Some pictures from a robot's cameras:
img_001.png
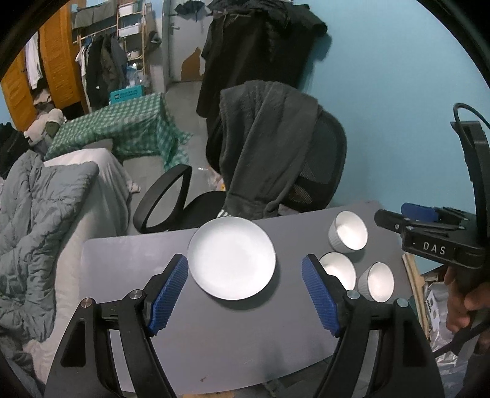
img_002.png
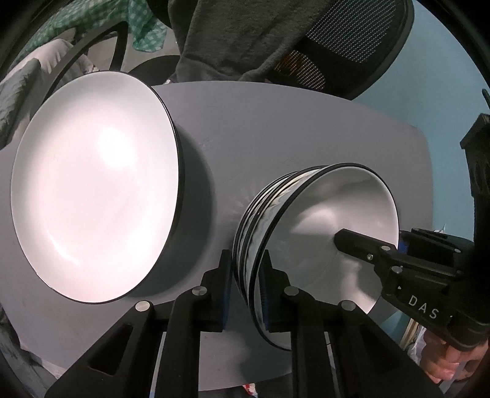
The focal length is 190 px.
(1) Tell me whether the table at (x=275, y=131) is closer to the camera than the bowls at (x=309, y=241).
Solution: nope
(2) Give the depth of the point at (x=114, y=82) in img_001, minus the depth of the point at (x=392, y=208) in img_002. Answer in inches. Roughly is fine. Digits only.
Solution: 40
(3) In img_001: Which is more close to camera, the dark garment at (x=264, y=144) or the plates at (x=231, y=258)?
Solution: plates
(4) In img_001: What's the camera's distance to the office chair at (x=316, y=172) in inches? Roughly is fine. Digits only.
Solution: 21
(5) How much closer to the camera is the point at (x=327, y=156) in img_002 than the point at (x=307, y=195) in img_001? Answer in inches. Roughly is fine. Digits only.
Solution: 16
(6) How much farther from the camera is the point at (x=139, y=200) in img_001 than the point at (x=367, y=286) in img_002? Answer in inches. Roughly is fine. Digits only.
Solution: 40
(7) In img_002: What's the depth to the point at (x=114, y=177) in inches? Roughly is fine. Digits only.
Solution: 5
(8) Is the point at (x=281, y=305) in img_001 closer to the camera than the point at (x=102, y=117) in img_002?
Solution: nope
